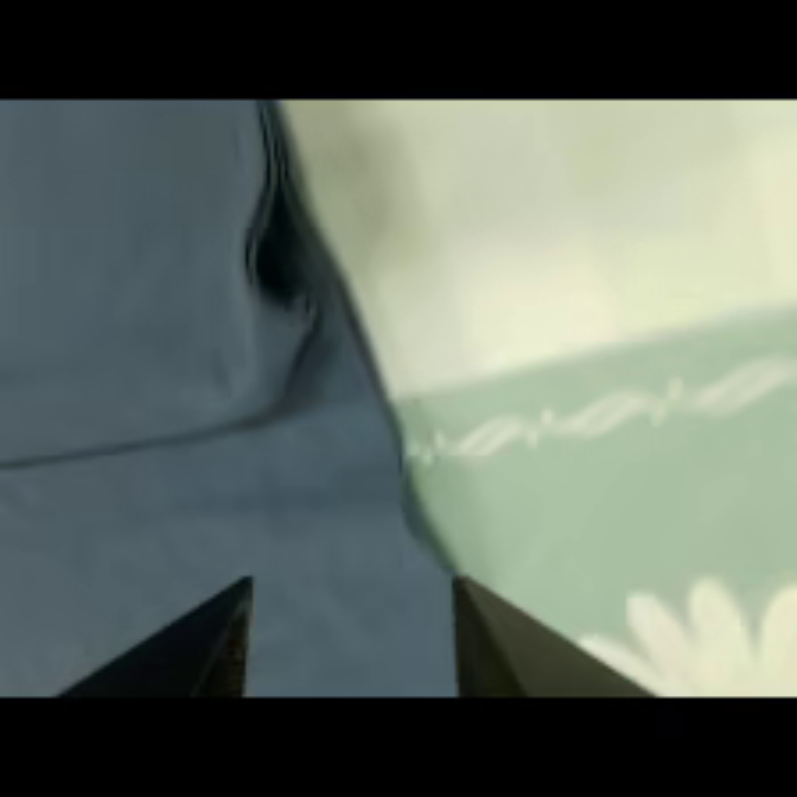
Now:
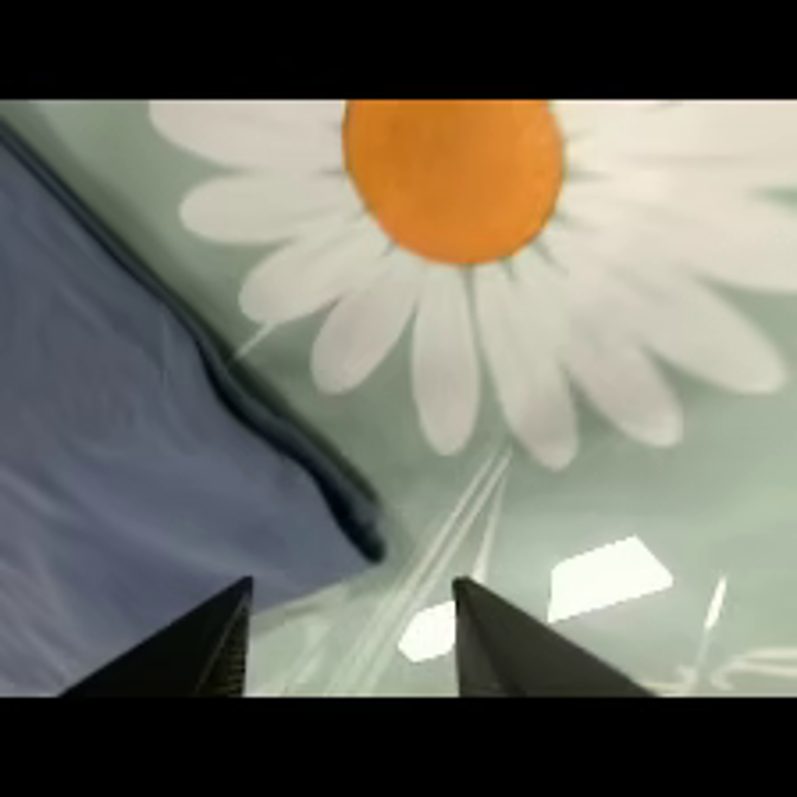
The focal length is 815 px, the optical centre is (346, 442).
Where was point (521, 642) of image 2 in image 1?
on the gripper
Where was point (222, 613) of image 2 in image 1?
on the gripper
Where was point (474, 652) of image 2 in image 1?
on the gripper
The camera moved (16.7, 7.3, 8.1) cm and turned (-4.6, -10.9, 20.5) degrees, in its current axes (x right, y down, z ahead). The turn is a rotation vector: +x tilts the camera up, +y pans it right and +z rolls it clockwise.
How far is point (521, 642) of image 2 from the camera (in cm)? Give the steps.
Same point in image 1: it moves with the camera, so can't triangulate
Depth ≈ 15.4 cm
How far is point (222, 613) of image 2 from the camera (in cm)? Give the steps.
Same point in image 1: it moves with the camera, so can't triangulate
Depth ≈ 16.7 cm
